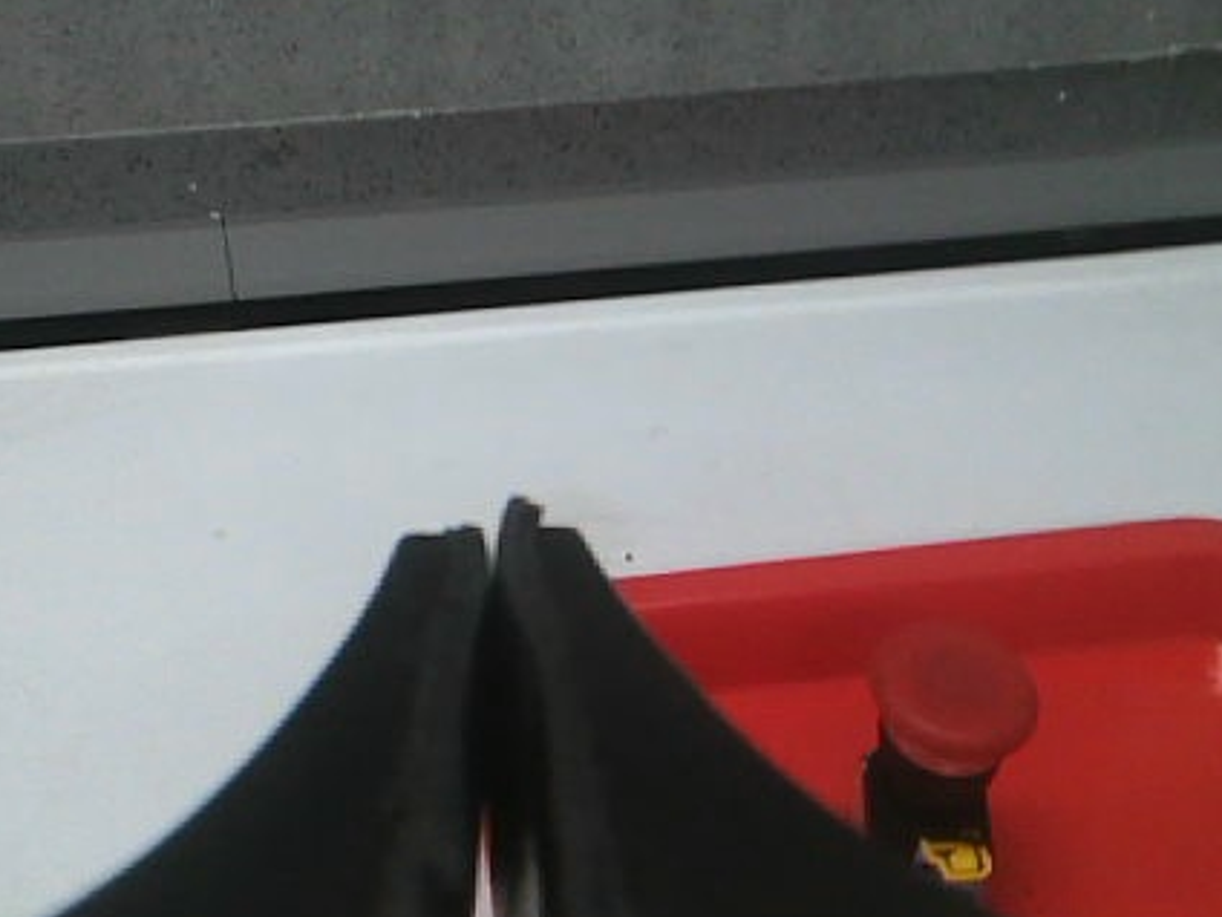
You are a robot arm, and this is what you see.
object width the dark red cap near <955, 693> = 3.6 centimeters
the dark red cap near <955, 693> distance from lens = 33.4 centimeters
